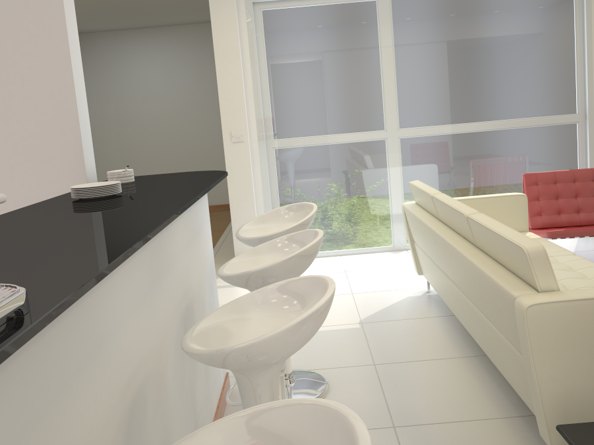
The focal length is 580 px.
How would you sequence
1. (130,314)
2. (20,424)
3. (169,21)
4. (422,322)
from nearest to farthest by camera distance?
1. (20,424)
2. (130,314)
3. (422,322)
4. (169,21)

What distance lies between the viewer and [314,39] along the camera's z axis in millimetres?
5791

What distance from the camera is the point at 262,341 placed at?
1428 millimetres

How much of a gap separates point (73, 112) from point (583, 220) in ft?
13.9

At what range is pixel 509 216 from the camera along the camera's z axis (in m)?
4.57

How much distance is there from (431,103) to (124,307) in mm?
4887

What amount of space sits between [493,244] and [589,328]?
61 cm

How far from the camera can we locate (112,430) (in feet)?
4.81

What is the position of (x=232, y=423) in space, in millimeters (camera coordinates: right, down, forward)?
(-116, 361, 1070)

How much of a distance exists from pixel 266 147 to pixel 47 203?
3671mm

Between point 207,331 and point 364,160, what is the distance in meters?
4.53

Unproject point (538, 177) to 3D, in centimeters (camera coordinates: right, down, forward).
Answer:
(215, -40, 517)

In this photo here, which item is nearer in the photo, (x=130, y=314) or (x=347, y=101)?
(x=130, y=314)

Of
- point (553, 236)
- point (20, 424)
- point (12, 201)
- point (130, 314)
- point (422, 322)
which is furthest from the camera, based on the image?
point (553, 236)

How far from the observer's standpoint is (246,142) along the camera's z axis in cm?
582

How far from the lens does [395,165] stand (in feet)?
19.7

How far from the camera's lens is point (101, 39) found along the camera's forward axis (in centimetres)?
968

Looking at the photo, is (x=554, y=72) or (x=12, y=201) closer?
(x=12, y=201)

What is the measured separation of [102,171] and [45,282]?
373 inches

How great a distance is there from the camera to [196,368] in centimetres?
253

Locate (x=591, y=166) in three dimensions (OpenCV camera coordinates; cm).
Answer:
(303, -58, 595)

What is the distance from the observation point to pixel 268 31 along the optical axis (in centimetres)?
578

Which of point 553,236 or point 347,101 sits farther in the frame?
point 347,101
